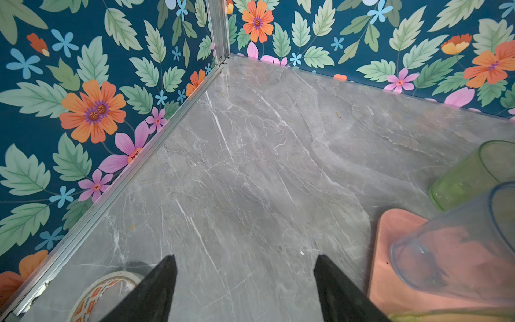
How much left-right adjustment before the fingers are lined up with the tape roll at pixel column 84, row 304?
left 0.189 meters
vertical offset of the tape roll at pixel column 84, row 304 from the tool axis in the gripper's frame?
down 0.147 meters
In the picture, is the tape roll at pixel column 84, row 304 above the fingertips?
no
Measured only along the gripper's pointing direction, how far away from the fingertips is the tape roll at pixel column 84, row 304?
0.060 meters
